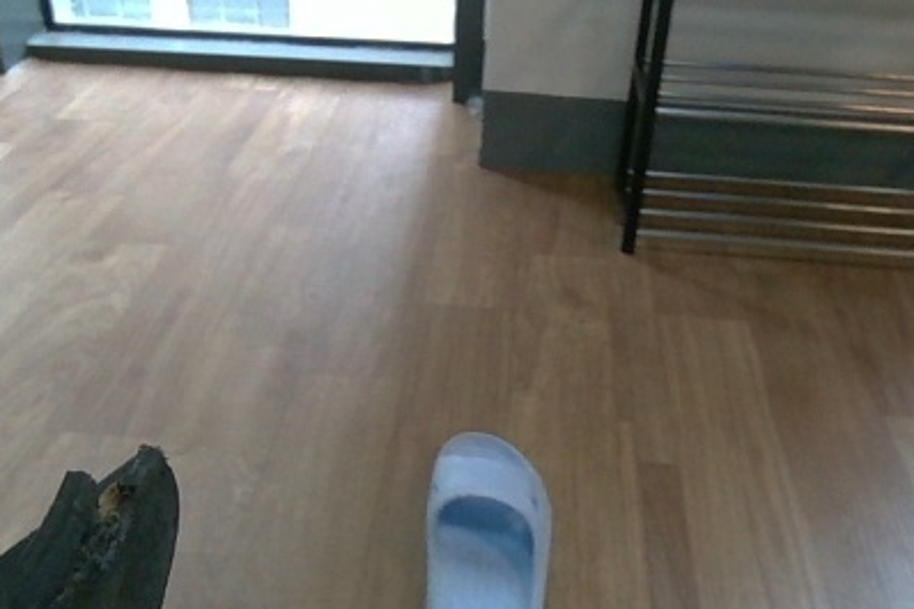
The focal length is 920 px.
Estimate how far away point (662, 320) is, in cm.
102.1
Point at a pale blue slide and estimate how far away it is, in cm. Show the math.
Pixel: (488, 492)
Endpoints: (429, 565), (546, 568)
Apparent span = sqrt((546 - 429)**2 + (568 - 565)**2) = 117 px
Real span ~ 9.0 cm
Depth = focal length * real span / apparent span = 920 * 9.0 / 117 = 70.8 cm
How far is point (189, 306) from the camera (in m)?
1.029
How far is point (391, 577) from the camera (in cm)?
71.7
